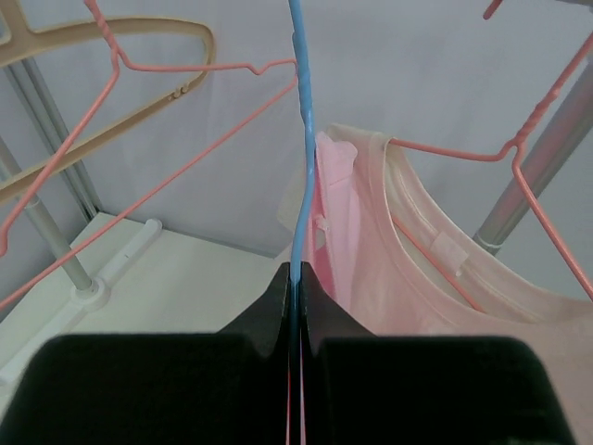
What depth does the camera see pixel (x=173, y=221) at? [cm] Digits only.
74.9
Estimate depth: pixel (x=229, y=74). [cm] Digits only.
48.2
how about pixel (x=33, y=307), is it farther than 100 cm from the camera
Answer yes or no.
No.
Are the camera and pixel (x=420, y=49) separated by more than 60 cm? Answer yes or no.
No.
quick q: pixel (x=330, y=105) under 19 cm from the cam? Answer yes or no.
No.
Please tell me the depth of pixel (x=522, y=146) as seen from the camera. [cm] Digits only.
20.6
